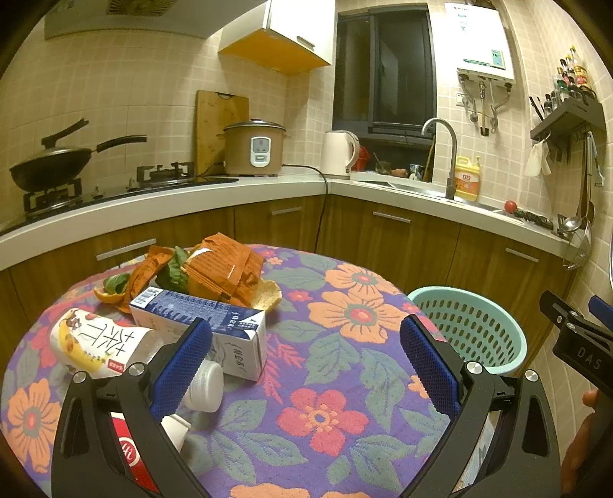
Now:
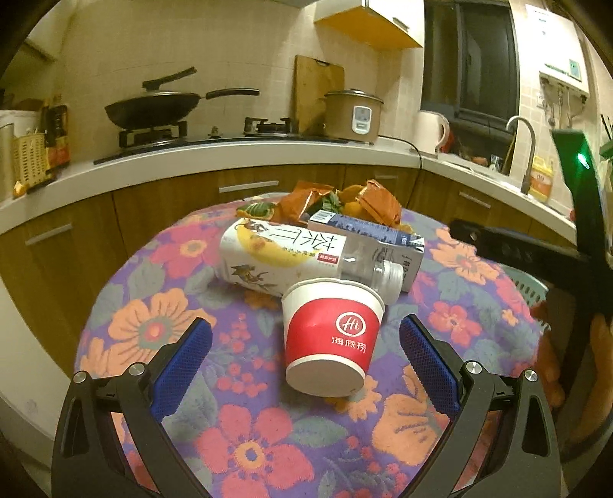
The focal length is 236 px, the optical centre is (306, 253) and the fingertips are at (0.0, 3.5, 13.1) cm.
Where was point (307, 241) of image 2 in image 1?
[104, 343]
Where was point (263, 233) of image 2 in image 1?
[75, 332]
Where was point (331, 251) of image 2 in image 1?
[120, 356]
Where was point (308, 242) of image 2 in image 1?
[105, 343]
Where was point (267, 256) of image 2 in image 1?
[76, 359]
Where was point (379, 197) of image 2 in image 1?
[217, 259]
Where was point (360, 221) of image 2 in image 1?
[186, 298]
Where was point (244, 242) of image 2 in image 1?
[62, 342]
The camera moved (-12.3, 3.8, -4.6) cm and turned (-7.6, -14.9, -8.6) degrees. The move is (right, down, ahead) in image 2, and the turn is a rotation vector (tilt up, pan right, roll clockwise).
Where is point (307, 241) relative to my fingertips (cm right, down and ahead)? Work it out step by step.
In image 1: (104, 343)
Lens distortion: too large to triangulate
Estimated depth ≈ 20.5 cm
Right of the camera = (x - centre x) * depth / focal length = (307 - 306) * 20.5 / 236 = 0.1 cm
Down from the camera = (y - centre y) * depth / focal length = (241 - 253) * 20.5 / 236 = -1.0 cm
Offset = (right, down, depth) - fingertips = (0.1, -1.0, 20.5) - (0.0, 3.5, 13.1) = (0.1, -4.5, 7.4) cm
Is that point where the fingertips would close? no
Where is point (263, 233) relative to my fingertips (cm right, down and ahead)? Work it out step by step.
In image 1: (75, 332)
Lens distortion: too large to triangulate
Estimated depth ≈ 21.2 cm
Right of the camera = (x - centre x) * depth / focal length = (263 - 306) * 21.2 / 236 = -3.9 cm
Down from the camera = (y - centre y) * depth / focal length = (233 - 253) * 21.2 / 236 = -1.8 cm
Offset = (right, down, depth) - fingertips = (-3.9, -1.8, 21.2) - (0.0, 3.5, 13.1) = (-3.9, -5.3, 8.1) cm
Is that point where the fingertips would close? no
